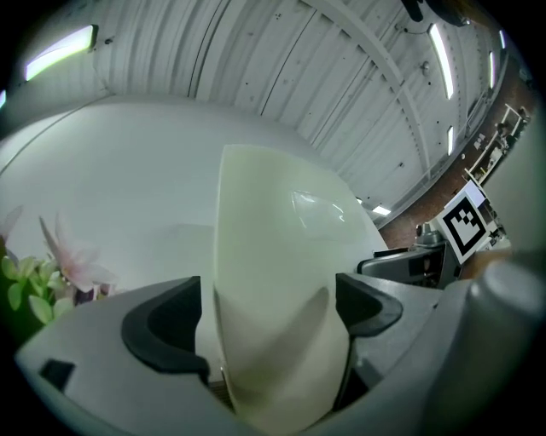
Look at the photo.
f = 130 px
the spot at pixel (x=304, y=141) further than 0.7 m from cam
yes
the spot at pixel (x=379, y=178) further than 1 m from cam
yes
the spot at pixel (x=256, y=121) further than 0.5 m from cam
yes
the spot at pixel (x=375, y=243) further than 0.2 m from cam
yes
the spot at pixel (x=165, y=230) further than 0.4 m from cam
no
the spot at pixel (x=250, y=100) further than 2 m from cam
no
